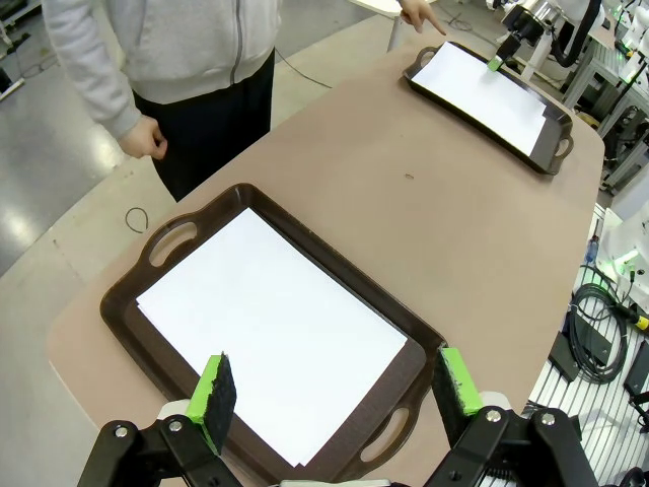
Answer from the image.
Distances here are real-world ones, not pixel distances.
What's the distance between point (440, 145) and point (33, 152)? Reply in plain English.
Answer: Around 213 centimeters.
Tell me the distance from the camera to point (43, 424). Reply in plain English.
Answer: 103 centimeters or so.
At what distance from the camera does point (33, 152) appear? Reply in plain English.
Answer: Roughly 159 centimeters from the viewpoint.
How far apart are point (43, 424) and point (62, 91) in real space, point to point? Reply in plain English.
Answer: Around 201 centimeters, point to point.
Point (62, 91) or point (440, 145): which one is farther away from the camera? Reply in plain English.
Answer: Point (62, 91) sits farther back.
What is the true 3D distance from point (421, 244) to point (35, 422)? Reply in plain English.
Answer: Straight line: 157 centimeters.
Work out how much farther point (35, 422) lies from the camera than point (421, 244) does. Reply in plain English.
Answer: 48 centimeters farther.
